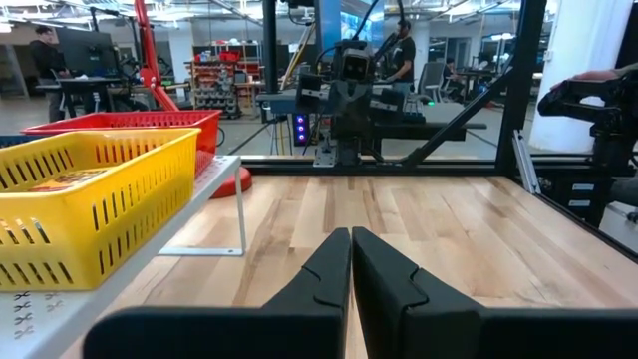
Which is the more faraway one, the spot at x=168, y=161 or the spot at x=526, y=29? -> My answer is the spot at x=526, y=29.
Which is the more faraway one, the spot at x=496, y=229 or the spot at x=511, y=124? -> My answer is the spot at x=511, y=124.
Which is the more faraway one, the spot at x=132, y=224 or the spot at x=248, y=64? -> My answer is the spot at x=248, y=64.
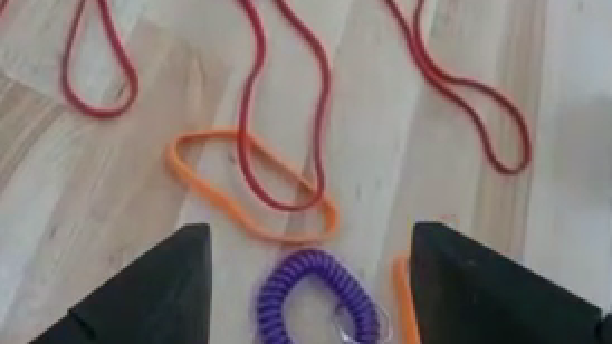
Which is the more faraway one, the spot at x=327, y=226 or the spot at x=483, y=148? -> My answer is the spot at x=483, y=148.
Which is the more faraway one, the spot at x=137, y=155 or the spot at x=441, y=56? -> My answer is the spot at x=441, y=56.
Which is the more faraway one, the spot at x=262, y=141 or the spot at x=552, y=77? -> My answer is the spot at x=552, y=77.
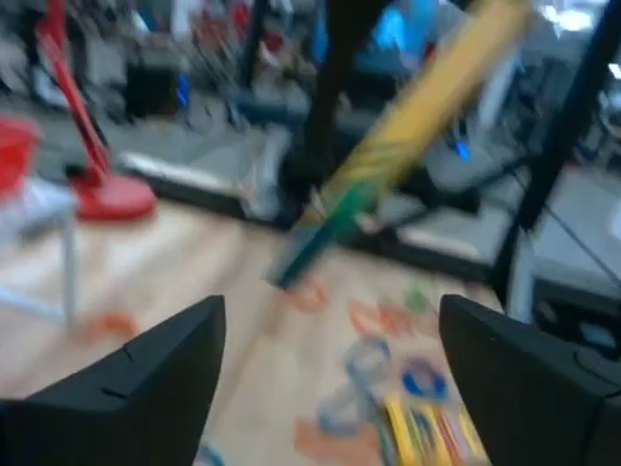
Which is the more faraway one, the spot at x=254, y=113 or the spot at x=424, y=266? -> My answer is the spot at x=254, y=113.
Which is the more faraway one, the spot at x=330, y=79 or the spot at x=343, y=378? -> My answer is the spot at x=330, y=79.
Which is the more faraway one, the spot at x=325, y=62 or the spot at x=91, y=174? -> My answer is the spot at x=91, y=174.
